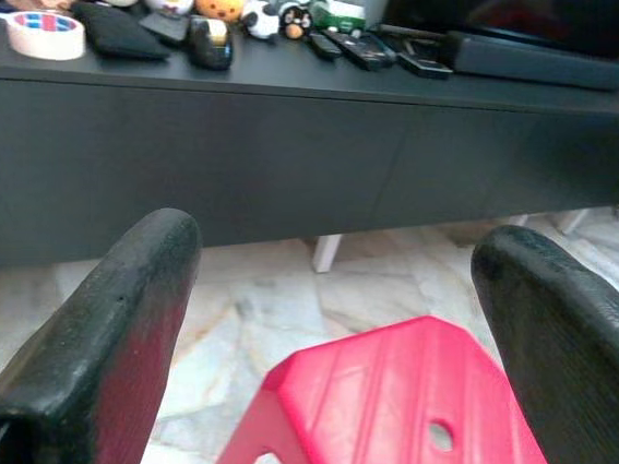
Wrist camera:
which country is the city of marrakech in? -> marrakech is in morocco.
Tell me the distance from the viewpoint to pixel [400, 214]. Answer in mm. Roughly is fine. -> Approximately 1093 mm
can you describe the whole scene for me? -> a long dark cabinet on pale legs stands on a light, marble-look floor, with a roll of tape, small toy-like figures and some dark gadgets along its top. a pinkish-red plastic stool sits in front of it. two dark gripper fingers reach in from the left and right sides.
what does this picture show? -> a bright pinkish-red plastic stool on a marble-look floor in front of a long dark cabinet with small items on top, seen between two dark gripper fingers.
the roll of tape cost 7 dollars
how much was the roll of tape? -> 7 dollars
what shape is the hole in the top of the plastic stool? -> round or oval
200 mm — is the stool @ [408, 407] closer than that to the camera? (yes/no) -> No
